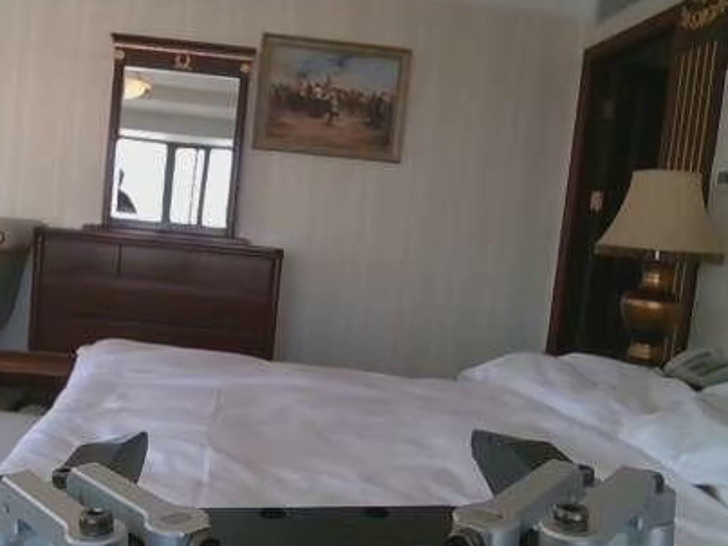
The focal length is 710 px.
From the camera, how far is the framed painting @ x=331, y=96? 3.81 m
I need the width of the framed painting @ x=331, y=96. 0.79 m
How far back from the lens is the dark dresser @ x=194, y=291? 3.36 m
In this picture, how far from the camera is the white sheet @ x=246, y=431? 1.21 m
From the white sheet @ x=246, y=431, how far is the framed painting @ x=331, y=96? 2.90 m
